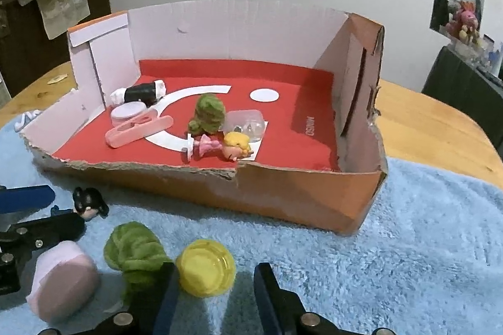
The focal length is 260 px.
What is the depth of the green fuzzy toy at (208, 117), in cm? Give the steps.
Physical size ~ 2.5 cm
Endpoints: (194, 112), (222, 122)
Size in pixels = sqrt((222 - 194)**2 + (122 - 112)**2) = 30 px
Depth = focal length * physical size / size in pixels = 260 * 2.5 / 30 = 21.7 cm
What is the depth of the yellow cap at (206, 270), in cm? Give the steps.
Physical size ~ 2.8 cm
Endpoints: (200, 239), (211, 296)
Size in pixels = sqrt((211 - 200)**2 + (296 - 239)**2) = 58 px
Depth = focal length * physical size / size in pixels = 260 * 2.8 / 58 = 12.6 cm
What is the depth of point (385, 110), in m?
0.264
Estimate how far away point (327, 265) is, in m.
0.136
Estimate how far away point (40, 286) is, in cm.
11.5
